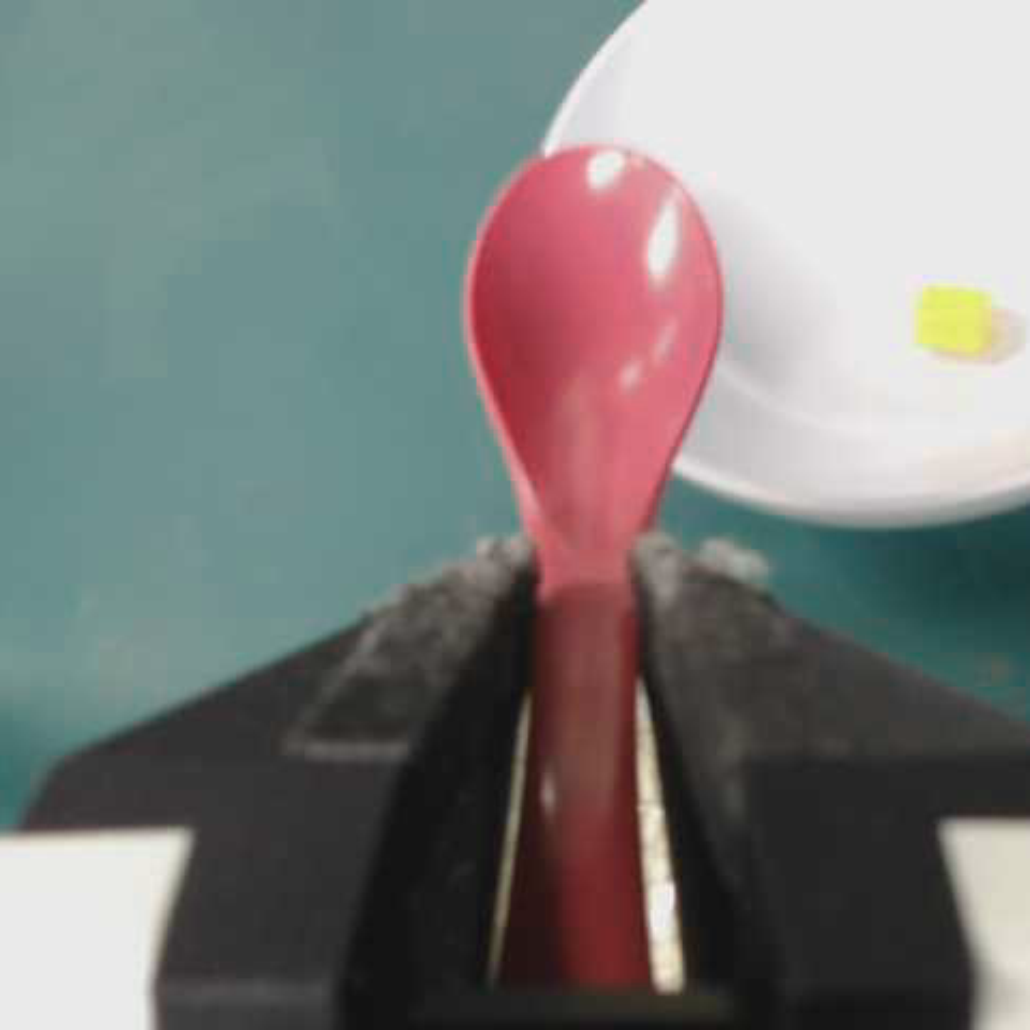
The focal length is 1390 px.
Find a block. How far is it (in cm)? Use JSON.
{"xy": [955, 320], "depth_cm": 29.8}
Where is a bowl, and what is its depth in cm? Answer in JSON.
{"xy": [829, 460], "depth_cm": 29.4}
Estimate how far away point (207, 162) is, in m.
0.428
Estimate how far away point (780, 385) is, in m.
0.310
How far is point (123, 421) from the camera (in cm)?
38.8
